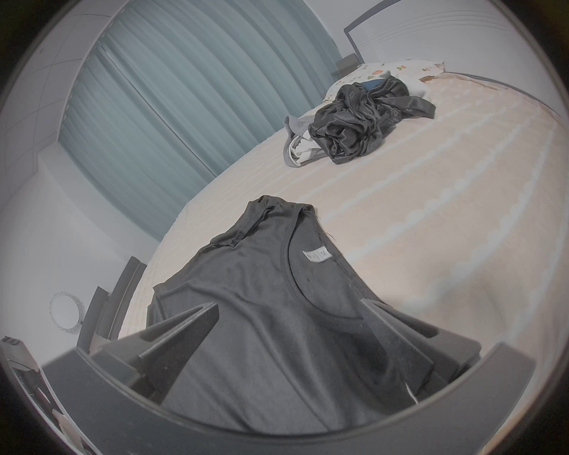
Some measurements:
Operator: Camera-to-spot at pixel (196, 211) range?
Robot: about 32.0 in
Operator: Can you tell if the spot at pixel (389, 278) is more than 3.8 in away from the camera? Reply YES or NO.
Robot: YES
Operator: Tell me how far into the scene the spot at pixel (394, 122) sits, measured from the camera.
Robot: about 10.3 in
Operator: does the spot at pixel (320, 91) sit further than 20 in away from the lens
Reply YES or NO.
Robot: YES
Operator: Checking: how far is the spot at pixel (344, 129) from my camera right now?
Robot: about 9.7 in
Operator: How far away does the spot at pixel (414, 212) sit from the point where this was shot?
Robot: about 5.7 in
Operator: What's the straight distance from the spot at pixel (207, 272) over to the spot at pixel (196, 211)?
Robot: about 25.0 in
